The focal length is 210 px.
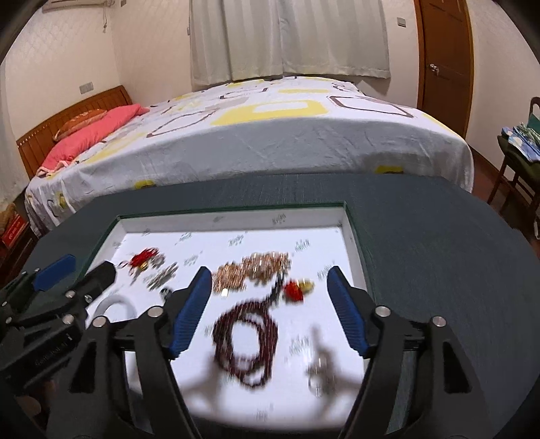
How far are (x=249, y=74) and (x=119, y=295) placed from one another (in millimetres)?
1699

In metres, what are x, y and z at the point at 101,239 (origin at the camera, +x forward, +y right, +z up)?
(0.225, -0.243, -0.032)

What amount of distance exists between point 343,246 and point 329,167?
0.706 ft

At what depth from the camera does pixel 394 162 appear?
0.362m

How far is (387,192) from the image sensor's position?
0.300 m

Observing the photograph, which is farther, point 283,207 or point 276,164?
point 276,164

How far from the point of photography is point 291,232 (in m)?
0.239

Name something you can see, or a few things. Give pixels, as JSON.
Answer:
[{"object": "dark-red bead necklace", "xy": [246, 341]}]

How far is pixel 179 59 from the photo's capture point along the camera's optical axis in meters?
1.321

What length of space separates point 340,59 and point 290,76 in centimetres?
42.9

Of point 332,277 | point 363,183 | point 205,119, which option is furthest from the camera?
point 205,119

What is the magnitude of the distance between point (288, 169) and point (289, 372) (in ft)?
1.124

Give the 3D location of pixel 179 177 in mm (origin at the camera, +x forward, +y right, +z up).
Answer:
(433, -205, 90)

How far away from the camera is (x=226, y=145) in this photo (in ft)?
1.294

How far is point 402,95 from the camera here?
4.423ft

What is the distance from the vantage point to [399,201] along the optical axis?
0.278 meters

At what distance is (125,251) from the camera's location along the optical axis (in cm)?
24.8

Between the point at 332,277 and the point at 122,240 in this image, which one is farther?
the point at 122,240
